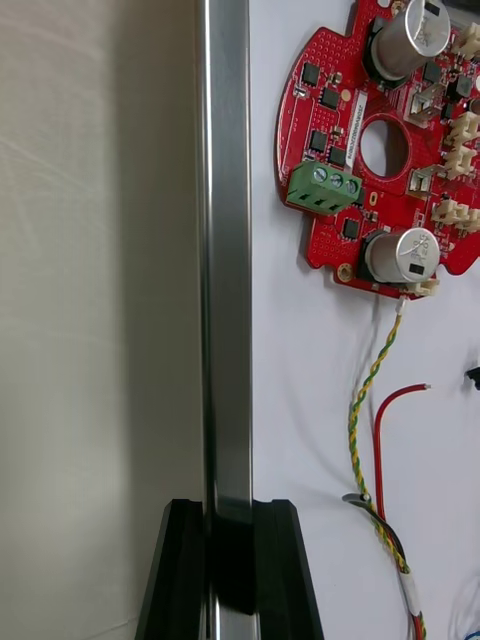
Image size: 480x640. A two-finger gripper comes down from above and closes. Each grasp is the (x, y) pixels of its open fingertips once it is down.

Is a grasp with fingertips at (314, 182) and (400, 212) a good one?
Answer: No

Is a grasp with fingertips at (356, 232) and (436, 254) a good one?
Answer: Yes

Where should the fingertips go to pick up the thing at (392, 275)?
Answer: [[392, 309], [420, 214]]

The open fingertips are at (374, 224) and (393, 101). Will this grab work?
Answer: No

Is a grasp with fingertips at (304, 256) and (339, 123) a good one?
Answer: Yes

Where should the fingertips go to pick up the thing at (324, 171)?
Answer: [[308, 231], [329, 146]]

